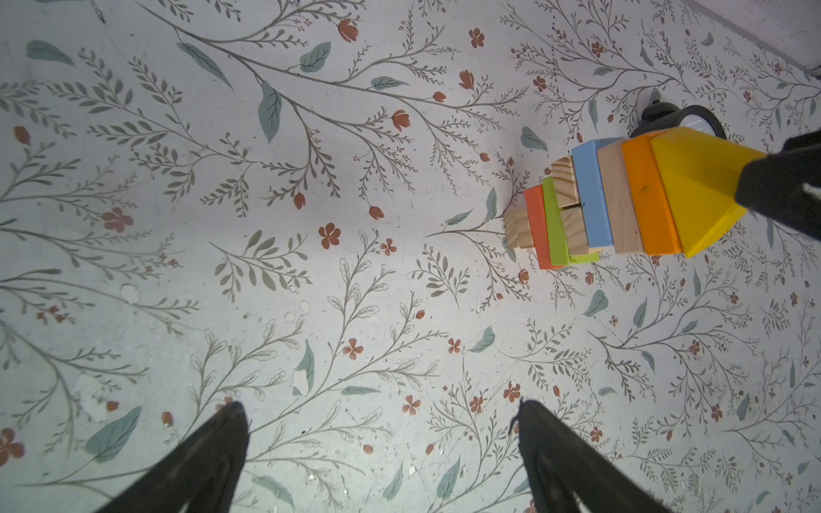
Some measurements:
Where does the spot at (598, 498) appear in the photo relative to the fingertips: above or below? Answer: below
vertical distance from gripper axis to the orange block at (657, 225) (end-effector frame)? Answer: up 1.3 inches
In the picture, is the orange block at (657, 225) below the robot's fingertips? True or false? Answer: false
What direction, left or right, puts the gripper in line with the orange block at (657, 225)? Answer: right
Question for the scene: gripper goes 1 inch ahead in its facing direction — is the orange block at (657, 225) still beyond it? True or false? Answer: true
